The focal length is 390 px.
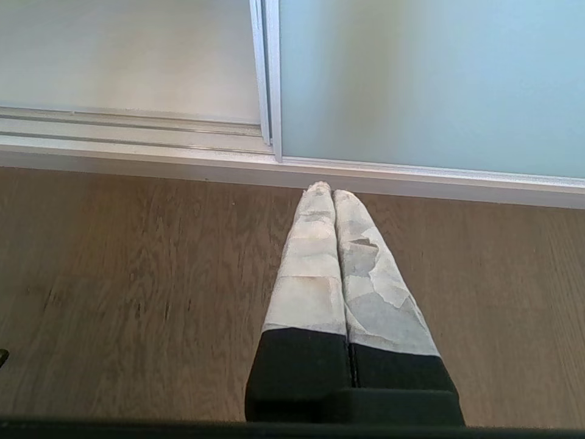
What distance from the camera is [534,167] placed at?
0.72m

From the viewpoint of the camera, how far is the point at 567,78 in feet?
1.76

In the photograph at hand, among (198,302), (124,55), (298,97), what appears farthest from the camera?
(124,55)

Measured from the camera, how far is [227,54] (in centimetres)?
88.1

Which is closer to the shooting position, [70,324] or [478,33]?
[478,33]

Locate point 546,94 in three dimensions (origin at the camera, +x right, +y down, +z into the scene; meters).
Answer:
(0.370, -0.182, 0.566)

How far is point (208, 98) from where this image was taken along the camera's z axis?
82.8 cm

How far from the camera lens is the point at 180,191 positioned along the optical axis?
81.6 centimetres

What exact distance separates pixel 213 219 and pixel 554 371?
0.69 m

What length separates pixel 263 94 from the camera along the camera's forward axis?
2.098 ft

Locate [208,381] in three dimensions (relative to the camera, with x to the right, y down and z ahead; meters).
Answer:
(-0.143, 0.274, 0.662)

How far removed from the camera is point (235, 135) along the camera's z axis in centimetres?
79.4

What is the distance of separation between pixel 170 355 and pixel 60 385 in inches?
7.31

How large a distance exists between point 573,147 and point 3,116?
1.09 m

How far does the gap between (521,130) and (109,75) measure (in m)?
0.82

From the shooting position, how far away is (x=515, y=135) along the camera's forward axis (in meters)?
0.65

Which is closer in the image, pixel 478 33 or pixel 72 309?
pixel 478 33

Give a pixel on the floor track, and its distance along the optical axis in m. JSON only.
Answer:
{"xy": [85, 125], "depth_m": 0.795}
